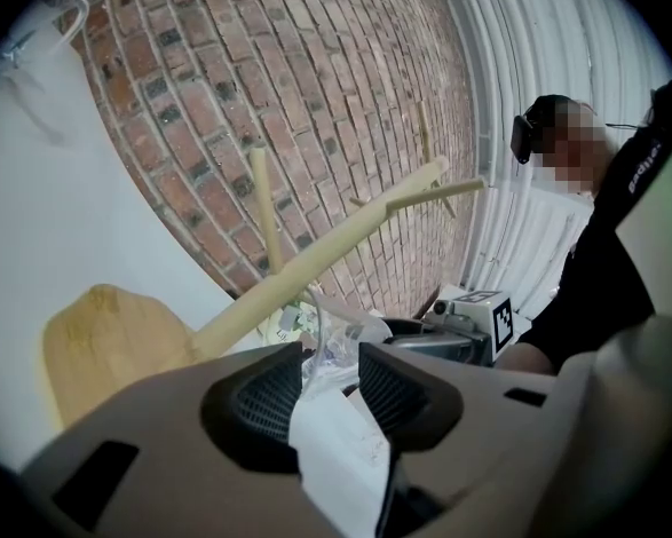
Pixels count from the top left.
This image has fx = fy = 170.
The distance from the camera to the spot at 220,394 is 4.4 centimeters.
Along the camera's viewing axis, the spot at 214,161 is 24.9 centimeters out.
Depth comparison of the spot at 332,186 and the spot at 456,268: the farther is the spot at 456,268.
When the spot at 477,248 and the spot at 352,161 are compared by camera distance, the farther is the spot at 477,248.
